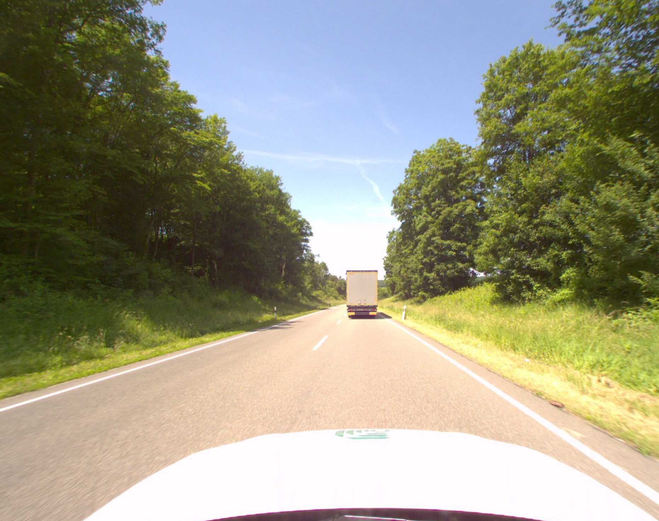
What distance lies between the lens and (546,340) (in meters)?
8.11

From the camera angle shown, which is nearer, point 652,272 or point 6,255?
point 652,272

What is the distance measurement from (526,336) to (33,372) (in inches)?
501

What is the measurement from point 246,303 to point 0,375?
2898cm

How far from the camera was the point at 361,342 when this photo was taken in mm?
12164

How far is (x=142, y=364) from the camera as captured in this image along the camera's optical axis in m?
8.80

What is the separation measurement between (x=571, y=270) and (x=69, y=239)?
22906mm

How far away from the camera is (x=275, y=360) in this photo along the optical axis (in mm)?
8886

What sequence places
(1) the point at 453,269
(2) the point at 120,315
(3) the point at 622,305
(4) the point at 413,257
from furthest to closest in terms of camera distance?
1. (4) the point at 413,257
2. (1) the point at 453,269
3. (2) the point at 120,315
4. (3) the point at 622,305

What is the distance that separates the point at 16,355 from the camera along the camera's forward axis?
9.98 m

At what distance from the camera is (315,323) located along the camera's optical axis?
2292 cm

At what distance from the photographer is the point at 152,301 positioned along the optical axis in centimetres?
2187

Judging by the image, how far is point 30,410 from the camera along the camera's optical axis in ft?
17.1

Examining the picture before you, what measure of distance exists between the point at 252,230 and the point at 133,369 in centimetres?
3621

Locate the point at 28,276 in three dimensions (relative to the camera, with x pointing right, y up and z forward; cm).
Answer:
(-1375, -83, 1708)

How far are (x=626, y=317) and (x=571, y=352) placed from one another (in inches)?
75.5

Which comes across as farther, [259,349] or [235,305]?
[235,305]

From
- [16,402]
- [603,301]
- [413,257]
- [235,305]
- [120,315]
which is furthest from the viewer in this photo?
[413,257]

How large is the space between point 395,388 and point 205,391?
10.7ft

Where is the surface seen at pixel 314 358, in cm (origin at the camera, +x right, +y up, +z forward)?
(-35, -254, 883)

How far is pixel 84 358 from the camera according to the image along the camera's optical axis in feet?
33.0

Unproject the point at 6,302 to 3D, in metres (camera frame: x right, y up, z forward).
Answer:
(-12.71, -1.74, 14.69)

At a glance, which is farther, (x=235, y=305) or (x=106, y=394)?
(x=235, y=305)
